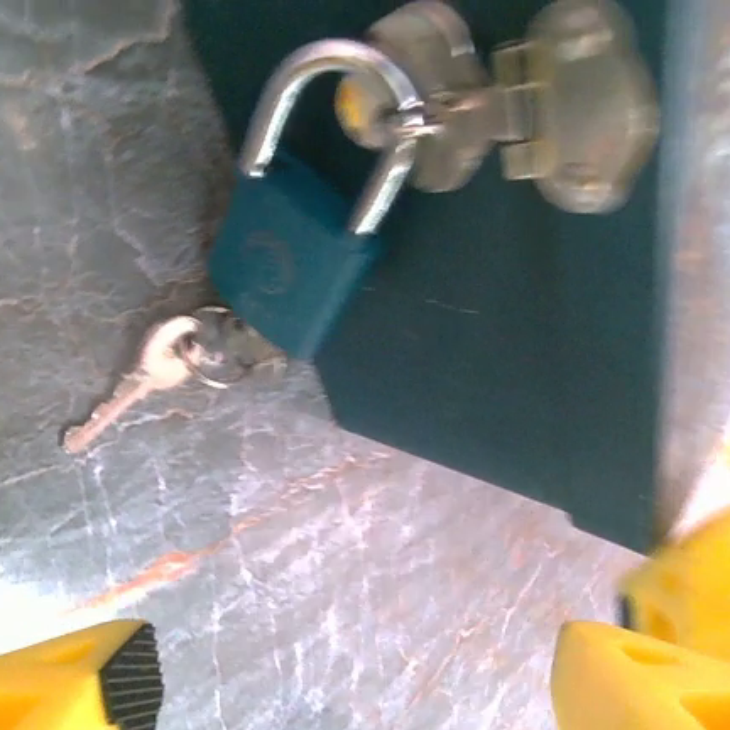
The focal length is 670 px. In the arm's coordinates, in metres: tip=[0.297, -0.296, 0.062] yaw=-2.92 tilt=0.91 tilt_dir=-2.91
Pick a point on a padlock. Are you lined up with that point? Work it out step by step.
Padlock: pixel (296, 288)
Spot straight below the gripper: (141, 528)
Gap right in the image ≈ 0.021 m
Gap up in the image ≈ 0.043 m
Image right, in the arm's axes = (cos(yaw), sin(yaw)) = (cos(-2.92), sin(-2.92)) = (-0.976, -0.220)
Image up, in the arm's axes = (-sin(yaw), cos(yaw)) = (0.220, -0.976)
Move = gap right · image right + gap up · image up = 0.021 · (-0.976, -0.220) + 0.043 · (0.220, -0.976) = (-0.011, -0.047) m
Goal = tip + move = (0.297, -0.296) + (-0.011, -0.047) = (0.286, -0.343) m
Distance to move = √((-0.011)² + (-0.047)²) = 0.048 m
Lined up (within 0.02 m)? 0.048 ≥ 0.02, so no
